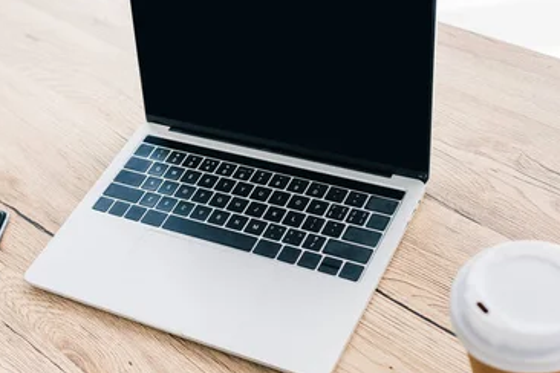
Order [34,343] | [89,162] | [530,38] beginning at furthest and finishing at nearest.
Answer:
[530,38] > [89,162] > [34,343]

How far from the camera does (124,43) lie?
1.23 m

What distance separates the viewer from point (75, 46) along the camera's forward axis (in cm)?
123

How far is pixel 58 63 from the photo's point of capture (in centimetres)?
121

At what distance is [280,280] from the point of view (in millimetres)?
875

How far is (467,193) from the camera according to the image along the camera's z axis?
0.96 meters

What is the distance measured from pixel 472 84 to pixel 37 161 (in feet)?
1.68

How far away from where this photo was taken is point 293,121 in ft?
3.17

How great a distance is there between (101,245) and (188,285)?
4.5 inches

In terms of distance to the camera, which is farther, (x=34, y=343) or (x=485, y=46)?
(x=485, y=46)

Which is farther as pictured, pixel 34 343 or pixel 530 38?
pixel 530 38

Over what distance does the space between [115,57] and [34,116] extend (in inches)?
5.4

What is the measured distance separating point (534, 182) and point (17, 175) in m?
0.57

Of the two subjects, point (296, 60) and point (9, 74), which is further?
point (9, 74)

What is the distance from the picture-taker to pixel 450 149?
1014mm

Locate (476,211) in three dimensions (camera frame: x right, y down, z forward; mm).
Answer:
(196, 25, 941)

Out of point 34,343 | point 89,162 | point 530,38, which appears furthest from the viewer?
point 530,38

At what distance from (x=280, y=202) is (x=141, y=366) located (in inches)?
8.6

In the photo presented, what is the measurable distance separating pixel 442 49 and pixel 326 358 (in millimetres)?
478

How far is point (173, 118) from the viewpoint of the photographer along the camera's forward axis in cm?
103

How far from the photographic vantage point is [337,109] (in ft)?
3.06

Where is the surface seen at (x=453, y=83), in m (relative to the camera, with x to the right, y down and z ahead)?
(0.20, -0.12, 1.09)

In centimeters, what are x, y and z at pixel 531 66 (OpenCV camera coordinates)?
(29, -14, 109)
